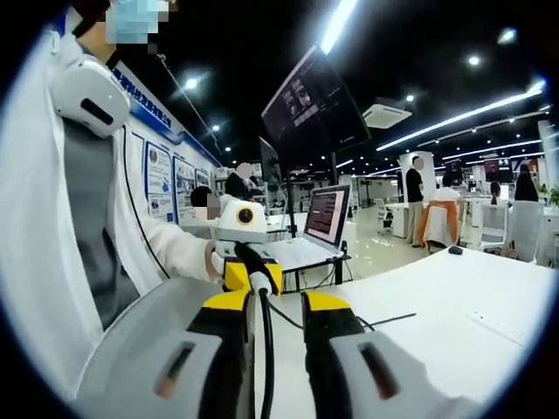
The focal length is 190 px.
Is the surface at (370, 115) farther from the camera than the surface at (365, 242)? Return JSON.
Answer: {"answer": false}
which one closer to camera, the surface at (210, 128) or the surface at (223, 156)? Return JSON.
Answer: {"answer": "surface at (210, 128)"}
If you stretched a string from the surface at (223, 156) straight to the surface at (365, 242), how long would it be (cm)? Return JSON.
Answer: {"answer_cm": 412}
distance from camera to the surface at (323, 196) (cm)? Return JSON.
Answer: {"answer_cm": 78}
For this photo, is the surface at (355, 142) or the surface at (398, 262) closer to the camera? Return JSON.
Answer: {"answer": "surface at (355, 142)"}
